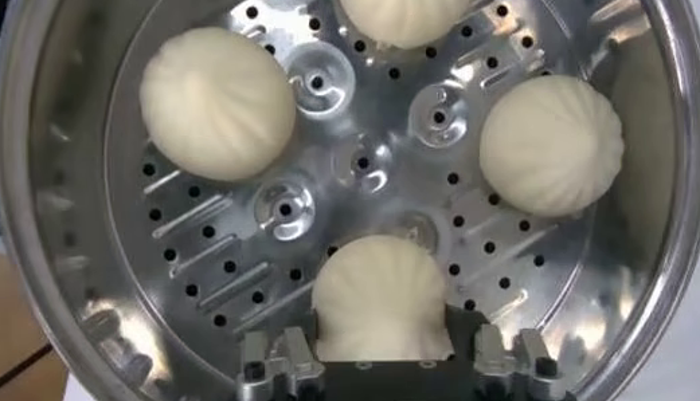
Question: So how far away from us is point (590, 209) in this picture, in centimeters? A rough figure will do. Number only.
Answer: 25

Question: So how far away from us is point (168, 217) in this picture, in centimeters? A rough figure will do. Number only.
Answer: 25

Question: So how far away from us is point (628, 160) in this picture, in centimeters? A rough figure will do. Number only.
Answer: 23

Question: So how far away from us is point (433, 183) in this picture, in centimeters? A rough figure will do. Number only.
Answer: 25

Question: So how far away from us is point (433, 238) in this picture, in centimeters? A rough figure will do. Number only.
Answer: 25

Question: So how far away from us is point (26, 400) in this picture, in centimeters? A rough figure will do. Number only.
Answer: 113

